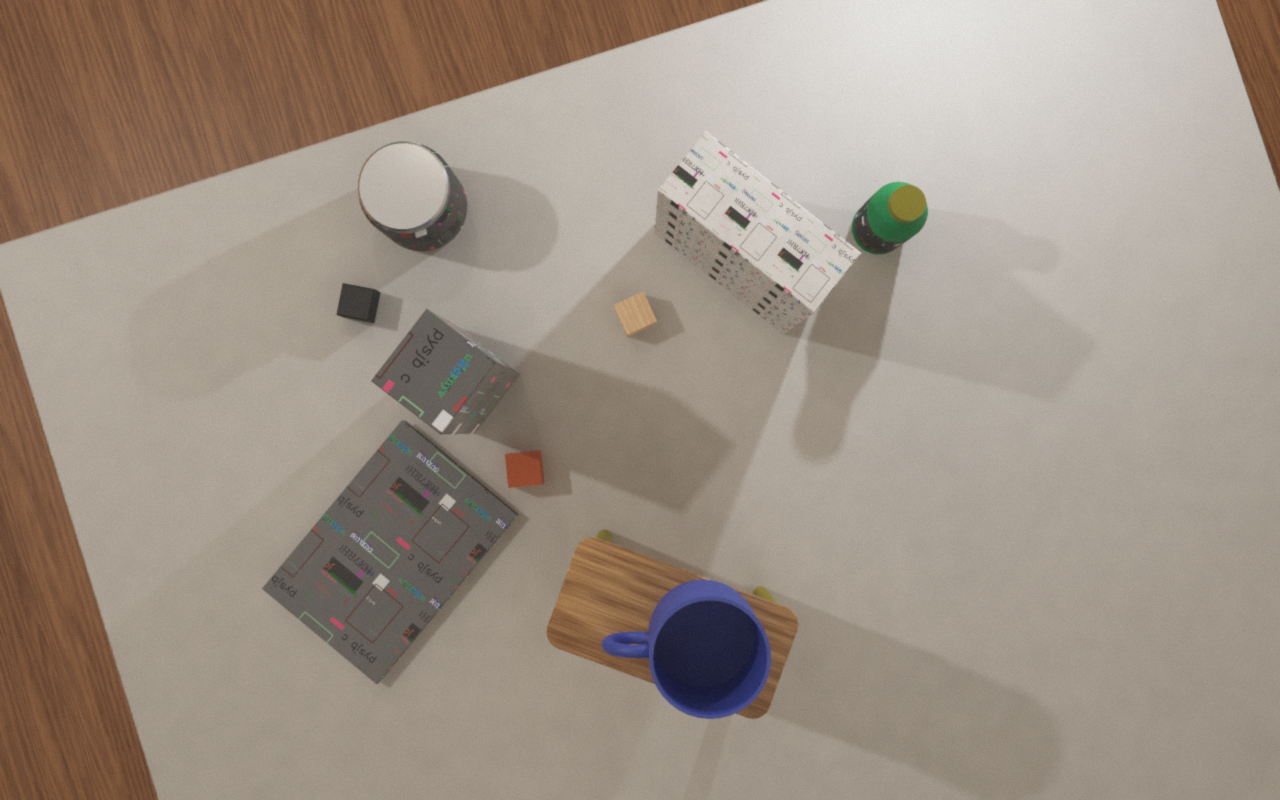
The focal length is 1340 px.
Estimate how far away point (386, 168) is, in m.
1.154
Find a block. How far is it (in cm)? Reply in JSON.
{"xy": [524, 469], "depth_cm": 122.6}
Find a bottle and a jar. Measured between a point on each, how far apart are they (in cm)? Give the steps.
Bottle: at (890, 218), depth: about 114.3 cm
Jar: at (412, 196), depth: about 115.3 cm
Difference in the image plane: about 41.0 cm
Depth difference = 115.3 - 114.3 = 1.0 cm
Total distance = sqrt(difference in the image plane^2 + depth difference^2) = sqrt(41.0^2 + 1.0^2) = 41.0 cm
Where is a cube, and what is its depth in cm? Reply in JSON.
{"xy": [358, 303], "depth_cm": 123.1}
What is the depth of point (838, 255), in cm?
103.3
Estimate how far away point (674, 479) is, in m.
1.257
